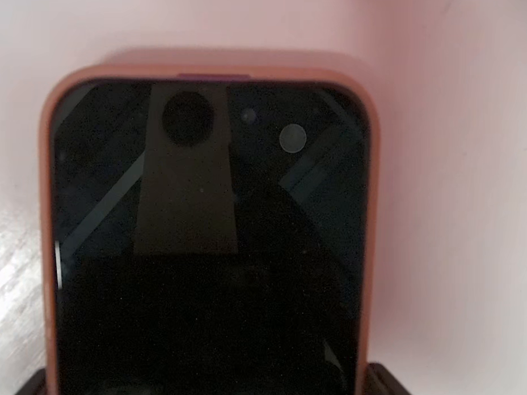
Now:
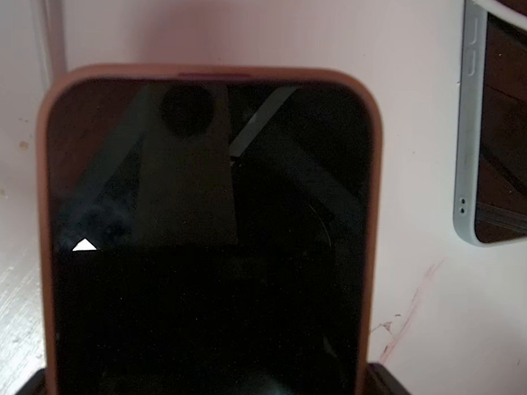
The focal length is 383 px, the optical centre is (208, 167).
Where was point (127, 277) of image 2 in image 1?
moved
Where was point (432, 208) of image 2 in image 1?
out of view
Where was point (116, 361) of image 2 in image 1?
moved
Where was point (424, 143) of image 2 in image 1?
out of view
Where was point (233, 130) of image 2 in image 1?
moved
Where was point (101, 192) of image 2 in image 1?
moved
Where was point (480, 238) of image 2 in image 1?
out of view
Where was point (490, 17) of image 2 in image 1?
out of view
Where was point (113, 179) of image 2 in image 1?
moved
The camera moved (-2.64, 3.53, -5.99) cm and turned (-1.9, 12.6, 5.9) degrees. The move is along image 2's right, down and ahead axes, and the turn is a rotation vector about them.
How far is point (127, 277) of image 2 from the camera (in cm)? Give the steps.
Match in image 1: it moved, so can't triangulate
Estimated depth ≈ 8.2 cm
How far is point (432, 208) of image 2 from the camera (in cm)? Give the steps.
Match in image 1: out of view, so can't triangulate
Estimated depth ≈ 19.2 cm
